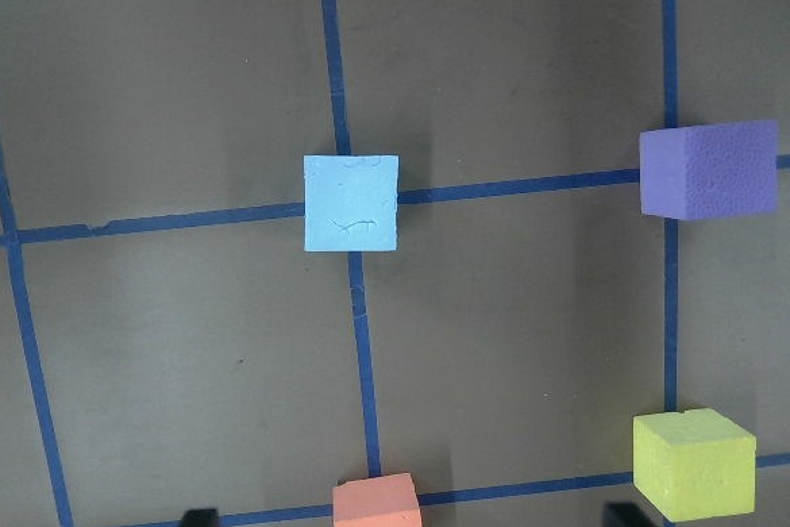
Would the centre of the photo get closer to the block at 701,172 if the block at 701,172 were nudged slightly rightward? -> No
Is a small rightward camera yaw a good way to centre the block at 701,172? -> Yes
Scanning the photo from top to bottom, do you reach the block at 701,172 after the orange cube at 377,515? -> No
